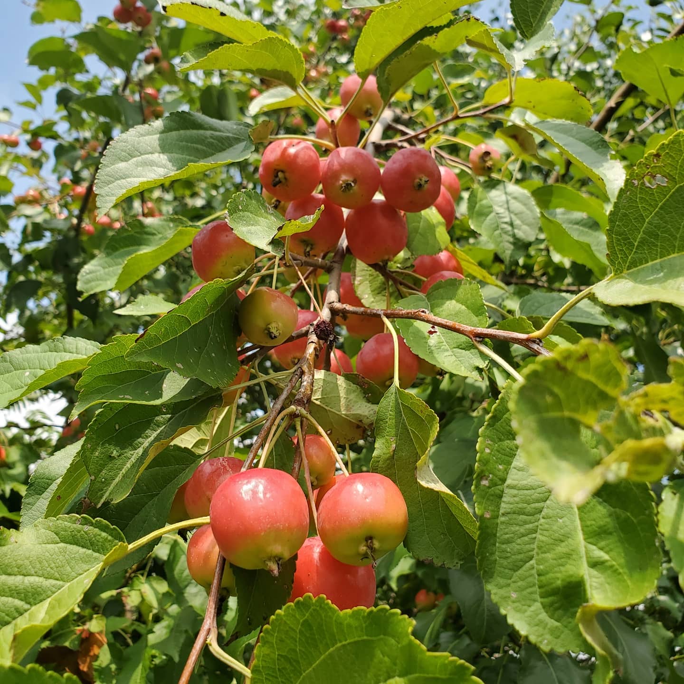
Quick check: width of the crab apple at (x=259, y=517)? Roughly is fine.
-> 3 cm
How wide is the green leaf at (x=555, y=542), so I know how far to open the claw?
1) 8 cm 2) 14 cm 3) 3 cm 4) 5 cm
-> 4
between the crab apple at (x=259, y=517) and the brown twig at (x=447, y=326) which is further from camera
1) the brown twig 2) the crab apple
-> 1
